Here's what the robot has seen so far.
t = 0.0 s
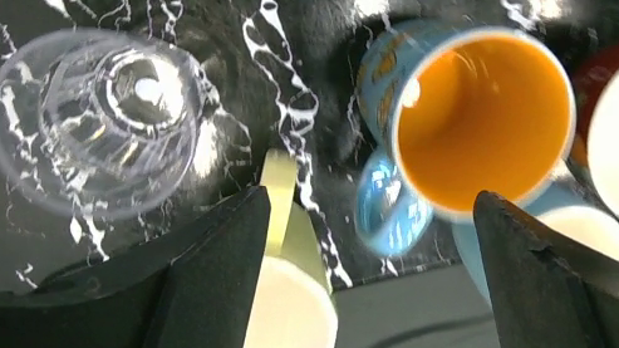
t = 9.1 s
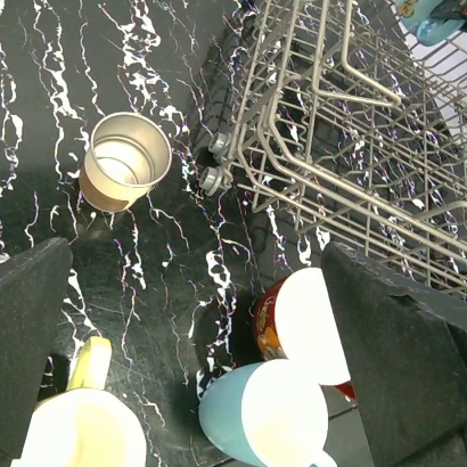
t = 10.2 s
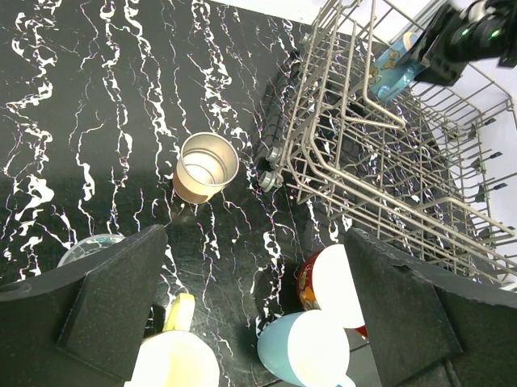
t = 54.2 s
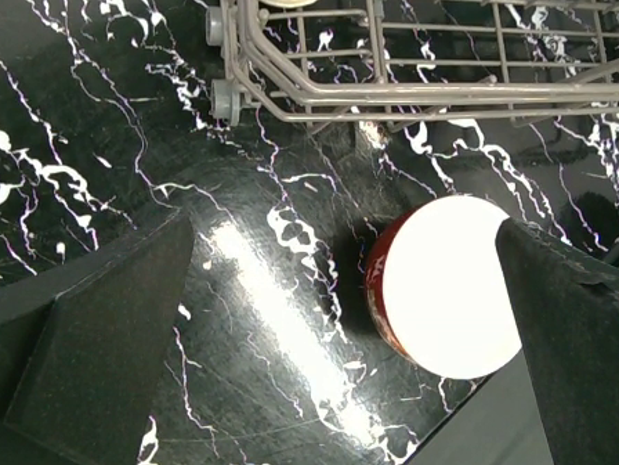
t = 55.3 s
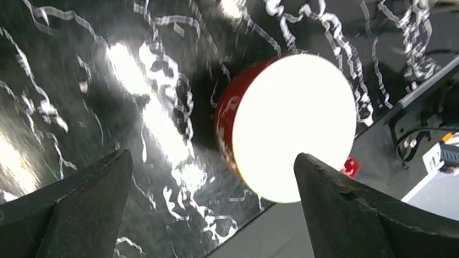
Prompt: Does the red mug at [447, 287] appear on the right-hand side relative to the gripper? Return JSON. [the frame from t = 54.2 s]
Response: {"estimate": true}

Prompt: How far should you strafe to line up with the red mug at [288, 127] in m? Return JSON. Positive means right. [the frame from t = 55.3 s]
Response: {"right_m": 0.054}

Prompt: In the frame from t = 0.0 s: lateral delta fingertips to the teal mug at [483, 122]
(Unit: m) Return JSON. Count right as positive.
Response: {"right_m": 0.061}

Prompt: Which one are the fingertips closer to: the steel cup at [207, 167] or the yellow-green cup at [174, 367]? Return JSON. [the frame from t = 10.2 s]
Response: {"estimate": "yellow-green cup"}

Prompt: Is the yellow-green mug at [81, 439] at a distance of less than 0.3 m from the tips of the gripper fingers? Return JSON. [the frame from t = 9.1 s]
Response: {"estimate": true}

